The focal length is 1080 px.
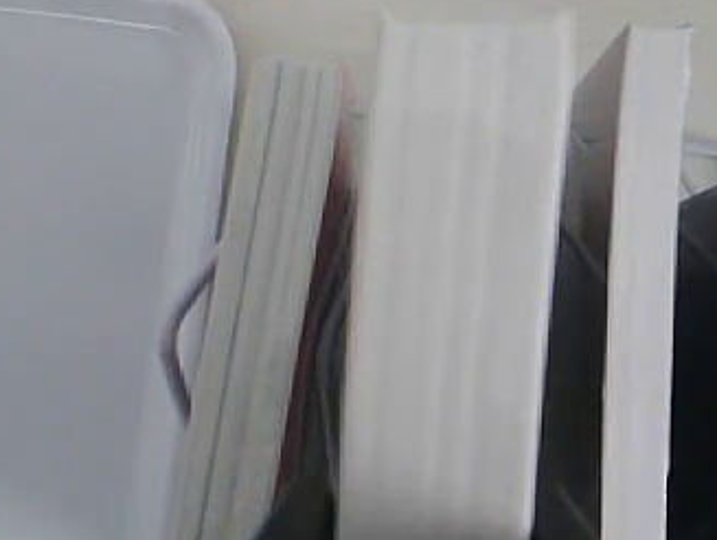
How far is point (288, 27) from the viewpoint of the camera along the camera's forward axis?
0.417 meters

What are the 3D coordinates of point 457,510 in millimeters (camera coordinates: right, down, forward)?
(9, 22, 98)

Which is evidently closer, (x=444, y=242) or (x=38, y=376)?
(x=444, y=242)

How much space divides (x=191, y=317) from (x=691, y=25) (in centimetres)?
21.8

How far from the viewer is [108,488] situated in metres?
0.400

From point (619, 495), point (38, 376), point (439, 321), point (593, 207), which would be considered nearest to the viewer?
point (439, 321)

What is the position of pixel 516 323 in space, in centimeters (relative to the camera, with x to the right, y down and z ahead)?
(1.4, 0.5, 9.8)

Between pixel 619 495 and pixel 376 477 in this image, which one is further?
pixel 619 495

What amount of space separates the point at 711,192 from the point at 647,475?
0.099 meters

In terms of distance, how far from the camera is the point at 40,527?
1.314 feet

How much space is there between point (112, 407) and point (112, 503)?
0.035 meters

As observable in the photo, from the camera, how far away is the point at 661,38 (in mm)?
191

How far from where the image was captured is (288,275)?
7.53 inches

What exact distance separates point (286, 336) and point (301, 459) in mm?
26

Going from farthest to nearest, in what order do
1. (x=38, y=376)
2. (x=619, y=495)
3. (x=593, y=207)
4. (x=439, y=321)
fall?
1. (x=38, y=376)
2. (x=593, y=207)
3. (x=619, y=495)
4. (x=439, y=321)

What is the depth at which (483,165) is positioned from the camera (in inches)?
3.88

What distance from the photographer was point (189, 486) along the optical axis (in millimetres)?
188

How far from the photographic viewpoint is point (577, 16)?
409 millimetres

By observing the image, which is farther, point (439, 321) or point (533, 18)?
point (533, 18)

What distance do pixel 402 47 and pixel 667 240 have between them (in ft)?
0.330

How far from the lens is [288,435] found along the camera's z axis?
0.192 metres

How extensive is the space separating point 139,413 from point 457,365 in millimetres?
320

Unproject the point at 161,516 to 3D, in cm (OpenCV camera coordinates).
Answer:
(-7.1, 8.9, 39.7)
